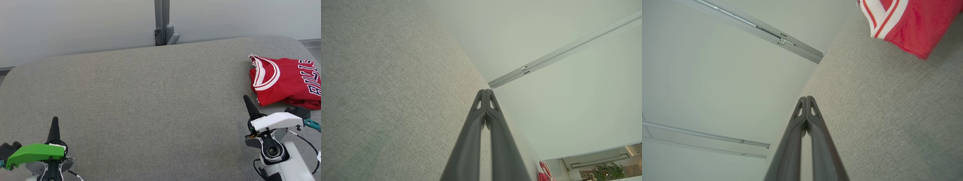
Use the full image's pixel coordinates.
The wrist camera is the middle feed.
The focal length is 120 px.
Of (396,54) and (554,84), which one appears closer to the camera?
(396,54)

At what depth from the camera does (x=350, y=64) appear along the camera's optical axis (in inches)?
5.57

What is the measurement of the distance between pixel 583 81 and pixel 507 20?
22.77 inches

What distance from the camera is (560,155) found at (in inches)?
43.40

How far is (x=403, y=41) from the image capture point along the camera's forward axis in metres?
0.220

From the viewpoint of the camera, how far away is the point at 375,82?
156 mm

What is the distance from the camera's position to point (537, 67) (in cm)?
72.0

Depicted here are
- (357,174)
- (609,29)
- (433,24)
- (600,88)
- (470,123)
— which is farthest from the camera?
(600,88)

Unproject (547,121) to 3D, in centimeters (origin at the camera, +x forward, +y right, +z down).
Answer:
(92.2, 49.7, 26.6)

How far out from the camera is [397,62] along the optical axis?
193 millimetres

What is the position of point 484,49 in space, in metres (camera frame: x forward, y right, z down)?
(0.704, 0.016, -0.213)

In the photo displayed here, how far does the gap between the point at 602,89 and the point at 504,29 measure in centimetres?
69.9

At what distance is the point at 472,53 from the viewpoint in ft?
2.397

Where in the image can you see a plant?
(606, 171)

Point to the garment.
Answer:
(545, 173)

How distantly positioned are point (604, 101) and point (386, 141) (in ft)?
3.610

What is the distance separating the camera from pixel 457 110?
25.9 centimetres

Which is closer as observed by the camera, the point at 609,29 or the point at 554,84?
the point at 609,29

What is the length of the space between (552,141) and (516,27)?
976 mm
